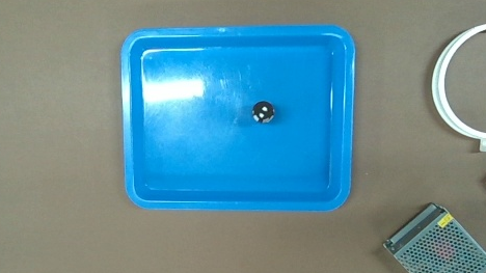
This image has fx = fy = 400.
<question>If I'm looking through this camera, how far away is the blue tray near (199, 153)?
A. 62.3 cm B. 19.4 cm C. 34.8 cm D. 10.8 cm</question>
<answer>A</answer>
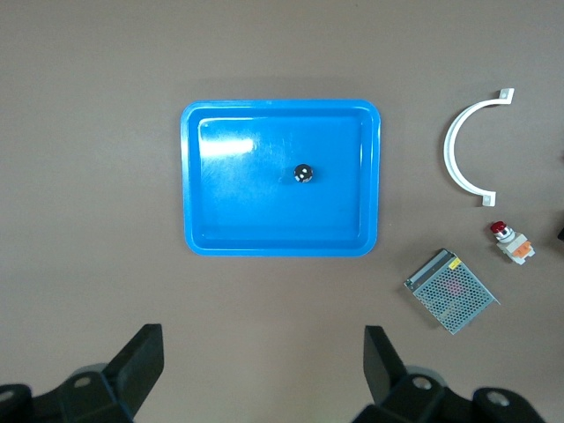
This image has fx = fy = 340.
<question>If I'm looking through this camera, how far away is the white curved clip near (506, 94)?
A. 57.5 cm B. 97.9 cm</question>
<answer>A</answer>
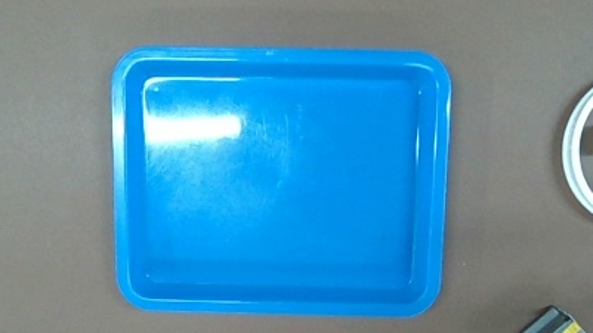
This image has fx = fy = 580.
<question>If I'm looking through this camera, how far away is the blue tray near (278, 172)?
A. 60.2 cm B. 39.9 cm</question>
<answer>A</answer>
